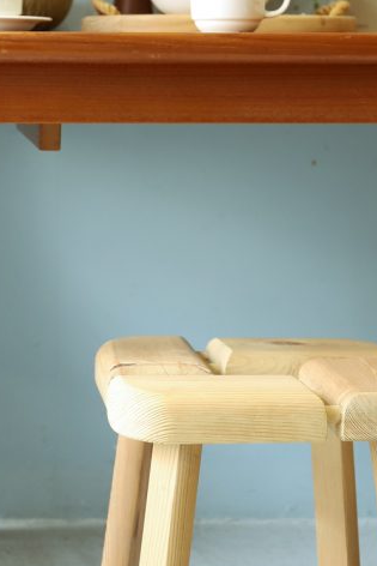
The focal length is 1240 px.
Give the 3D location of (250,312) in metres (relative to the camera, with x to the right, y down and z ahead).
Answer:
(0.10, 0.04, 1.94)

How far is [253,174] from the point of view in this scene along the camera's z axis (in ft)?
6.26

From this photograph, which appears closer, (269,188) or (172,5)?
(172,5)

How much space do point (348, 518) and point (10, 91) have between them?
21.1 inches

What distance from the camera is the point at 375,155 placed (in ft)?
6.32

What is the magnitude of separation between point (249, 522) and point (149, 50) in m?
1.02

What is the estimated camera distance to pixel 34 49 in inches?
44.5

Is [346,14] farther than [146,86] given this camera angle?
Yes

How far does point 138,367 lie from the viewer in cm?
110

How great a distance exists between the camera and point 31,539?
188 cm

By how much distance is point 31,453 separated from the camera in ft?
6.34

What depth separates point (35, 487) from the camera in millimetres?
1938

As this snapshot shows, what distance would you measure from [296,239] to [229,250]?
0.11m

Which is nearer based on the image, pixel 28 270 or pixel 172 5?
pixel 172 5

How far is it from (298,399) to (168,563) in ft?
0.53

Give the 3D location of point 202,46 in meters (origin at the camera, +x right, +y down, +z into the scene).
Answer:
(0.01, -0.22, 1.15)

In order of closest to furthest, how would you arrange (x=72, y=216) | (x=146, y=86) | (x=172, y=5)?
1. (x=146, y=86)
2. (x=172, y=5)
3. (x=72, y=216)

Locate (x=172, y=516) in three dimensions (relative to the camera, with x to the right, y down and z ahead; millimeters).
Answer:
(-13, 181, 993)

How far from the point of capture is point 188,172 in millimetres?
1895

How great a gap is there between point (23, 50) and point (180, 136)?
0.77 metres

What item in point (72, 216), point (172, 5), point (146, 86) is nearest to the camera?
point (146, 86)

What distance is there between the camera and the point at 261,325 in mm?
1946

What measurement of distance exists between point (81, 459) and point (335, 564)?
0.74 metres
